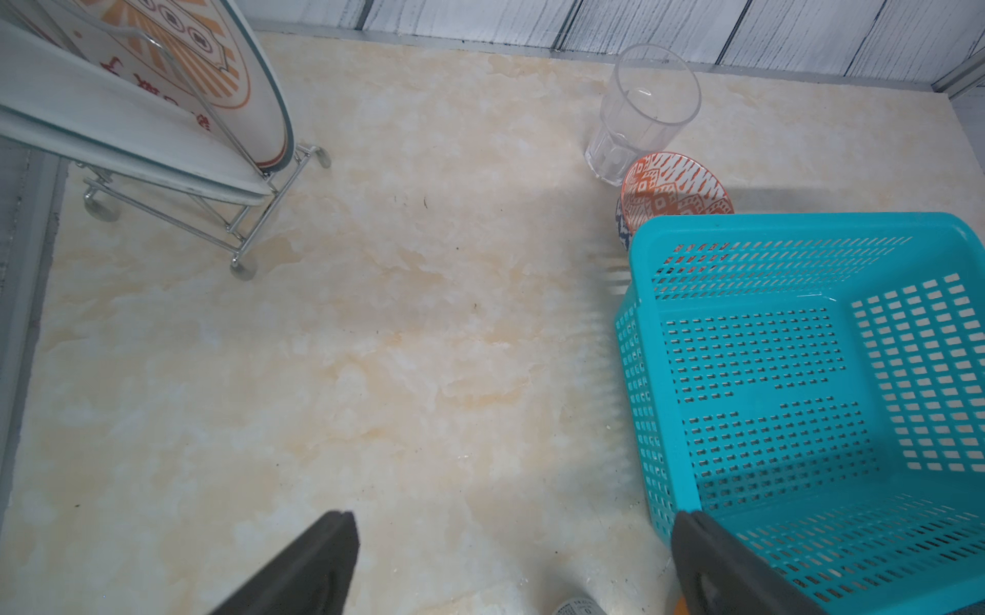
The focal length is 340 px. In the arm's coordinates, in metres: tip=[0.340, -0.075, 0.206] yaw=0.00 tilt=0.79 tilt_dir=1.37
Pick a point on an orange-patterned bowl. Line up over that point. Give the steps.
Orange-patterned bowl: at (668, 184)
Spot straight below the gripper: (455, 464)
Offset right in the picture ≈ 0.194 m
Offset up in the picture ≈ 0.239 m
Picture right, in the arm's axes = (cos(yaw), sin(yaw)) = (cos(0.00), sin(0.00)) = (1.000, 0.000)
Picture up, in the arm's axes = (-sin(yaw), cos(yaw)) = (0.000, 1.000)
Move = offset right × picture right + offset up × picture up = 0.194 × (1.000, 0.000) + 0.239 × (0.000, 1.000) = (0.194, 0.239) m
New position = tip + move = (0.340, -0.075) + (0.194, 0.239) = (0.534, 0.164) m
Distance to move = √(0.194² + 0.239²) = 0.308 m
Lined up before the move (within 0.02 m)? 0.308 ≥ 0.02, so no
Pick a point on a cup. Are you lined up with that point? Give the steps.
Cup: at (637, 122)
Spot straight below the gripper: (455, 464)
Offset right in the picture ≈ 0.140 m
Offset up in the picture ≈ 0.261 m
Picture right, in the arm's axes = (cos(yaw), sin(yaw)) = (cos(0.00), sin(0.00)) = (1.000, 0.000)
Picture up, in the arm's axes = (-sin(yaw), cos(yaw)) = (0.000, 1.000)
Move = offset right × picture right + offset up × picture up = 0.140 × (1.000, 0.000) + 0.261 × (0.000, 1.000) = (0.140, 0.261) m
New position = tip + move = (0.340, -0.075) + (0.140, 0.261) = (0.480, 0.186) m
Distance to move = √(0.140² + 0.261²) = 0.296 m
Lined up (within 0.02 m)? 0.296 ≥ 0.02, so no
